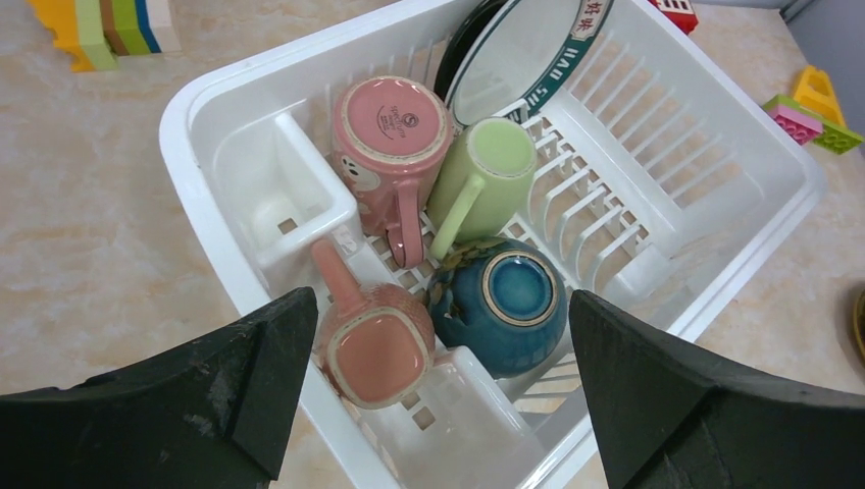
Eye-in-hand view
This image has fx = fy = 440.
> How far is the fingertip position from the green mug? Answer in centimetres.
about 19.5 cm
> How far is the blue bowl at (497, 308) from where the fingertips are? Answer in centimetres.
about 18.6 cm
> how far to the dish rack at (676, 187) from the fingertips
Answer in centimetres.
about 39.9 cm
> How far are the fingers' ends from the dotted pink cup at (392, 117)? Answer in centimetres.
about 20.1 cm
